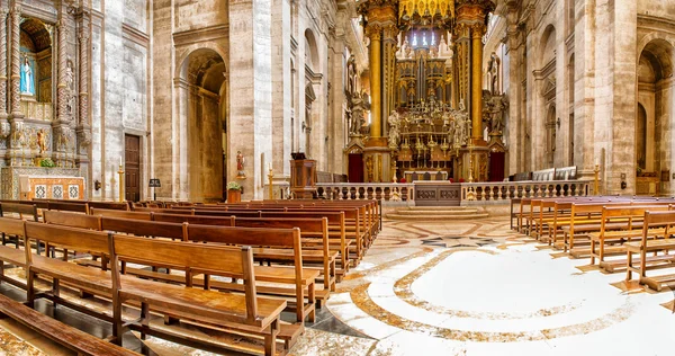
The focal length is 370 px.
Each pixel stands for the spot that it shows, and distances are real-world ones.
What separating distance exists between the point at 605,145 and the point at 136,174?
1735 centimetres

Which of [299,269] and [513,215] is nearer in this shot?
[299,269]

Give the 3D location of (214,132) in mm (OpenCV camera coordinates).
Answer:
(-6047, -2237, 17969)

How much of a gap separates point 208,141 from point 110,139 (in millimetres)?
4955

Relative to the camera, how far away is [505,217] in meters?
11.2

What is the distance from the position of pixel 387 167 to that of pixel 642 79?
39.0ft

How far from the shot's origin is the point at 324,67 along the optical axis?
1916 centimetres

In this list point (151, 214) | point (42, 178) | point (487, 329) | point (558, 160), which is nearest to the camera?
point (487, 329)

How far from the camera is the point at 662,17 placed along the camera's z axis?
13375 millimetres

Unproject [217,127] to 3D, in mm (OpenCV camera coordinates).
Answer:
(-5999, -2507, 18328)

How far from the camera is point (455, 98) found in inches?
866

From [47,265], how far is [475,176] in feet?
66.1

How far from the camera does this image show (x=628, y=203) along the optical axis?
518cm

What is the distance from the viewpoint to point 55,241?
2496 mm

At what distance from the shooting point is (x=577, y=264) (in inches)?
180

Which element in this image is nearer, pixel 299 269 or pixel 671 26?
pixel 299 269

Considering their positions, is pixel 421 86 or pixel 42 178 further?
pixel 421 86

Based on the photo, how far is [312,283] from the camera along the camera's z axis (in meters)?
2.80

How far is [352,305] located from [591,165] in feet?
42.9

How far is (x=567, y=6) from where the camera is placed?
48.0 feet

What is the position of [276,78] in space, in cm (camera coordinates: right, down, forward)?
(-231, -374, 1377)

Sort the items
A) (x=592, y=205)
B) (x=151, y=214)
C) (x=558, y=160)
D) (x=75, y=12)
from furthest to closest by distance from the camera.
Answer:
(x=558, y=160), (x=75, y=12), (x=592, y=205), (x=151, y=214)

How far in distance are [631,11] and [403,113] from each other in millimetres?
11917
